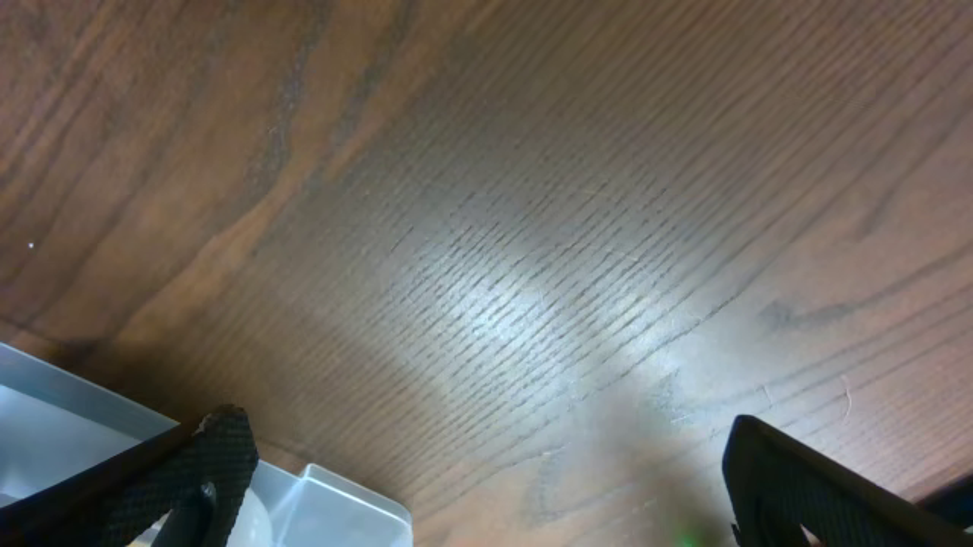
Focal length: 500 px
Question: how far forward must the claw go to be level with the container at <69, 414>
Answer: 10.6 centimetres

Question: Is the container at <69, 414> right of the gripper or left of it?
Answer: left

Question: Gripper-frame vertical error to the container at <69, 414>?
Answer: down: 8.4 centimetres

